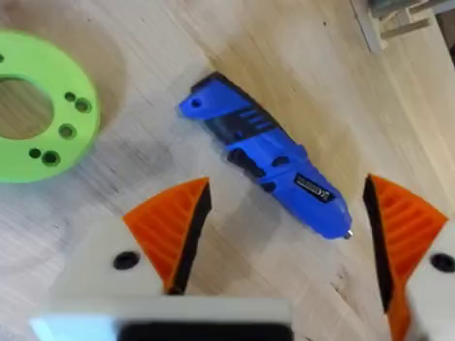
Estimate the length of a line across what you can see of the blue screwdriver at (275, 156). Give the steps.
True size: about 4.6 cm
Edge pixels: (253, 179), (292, 140)
Apparent size = sqrt((292 - 253)^2 + (179 - 140)^2) = 55 px
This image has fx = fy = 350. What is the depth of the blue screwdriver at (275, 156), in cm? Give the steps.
Depth = focal length * true size / apparent size = 350 * 4.6 / 55 = 29.3 cm
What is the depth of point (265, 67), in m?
0.324
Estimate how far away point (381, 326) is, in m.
0.449
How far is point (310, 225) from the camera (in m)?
0.329
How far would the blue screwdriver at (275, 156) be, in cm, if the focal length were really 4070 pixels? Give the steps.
Depth = focal length * true size / apparent size = 4070 * 4.6 / 55 = 340.4 cm
